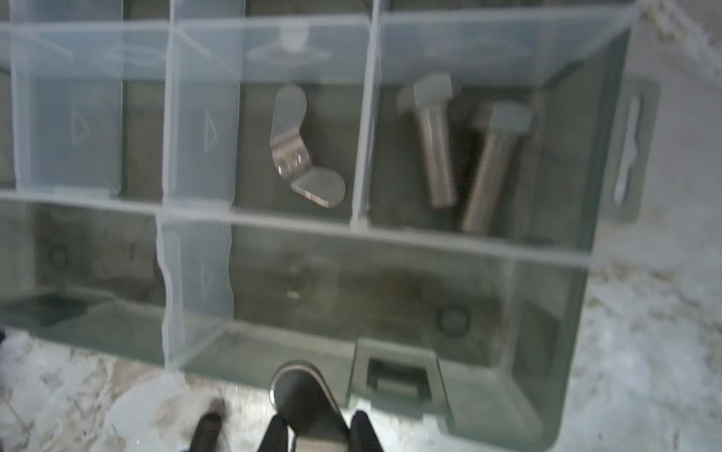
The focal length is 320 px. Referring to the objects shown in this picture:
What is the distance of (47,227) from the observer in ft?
0.588

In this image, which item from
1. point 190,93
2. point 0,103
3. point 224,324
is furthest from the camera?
point 0,103

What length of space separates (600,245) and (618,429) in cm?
8.0

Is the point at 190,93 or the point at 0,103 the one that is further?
the point at 0,103

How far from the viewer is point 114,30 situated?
0.380 feet

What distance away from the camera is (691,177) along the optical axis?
154mm

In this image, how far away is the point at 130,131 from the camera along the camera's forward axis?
0.171 meters

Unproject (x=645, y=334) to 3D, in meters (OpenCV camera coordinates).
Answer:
(0.124, 0.046, 0.157)

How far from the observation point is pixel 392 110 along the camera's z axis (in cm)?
15.9

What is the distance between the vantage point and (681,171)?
0.155 metres

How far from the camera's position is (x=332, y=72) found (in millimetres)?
148

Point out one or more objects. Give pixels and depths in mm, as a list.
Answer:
- wing nut (304, 152): 152 mm

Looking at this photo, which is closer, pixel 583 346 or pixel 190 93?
pixel 190 93

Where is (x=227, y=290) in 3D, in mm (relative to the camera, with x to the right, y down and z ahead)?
(-72, 32, 161)

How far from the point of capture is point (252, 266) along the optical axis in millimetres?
168

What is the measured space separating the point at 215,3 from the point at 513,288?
0.176 meters

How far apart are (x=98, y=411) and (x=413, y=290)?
216mm

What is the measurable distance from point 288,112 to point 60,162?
11.0 centimetres
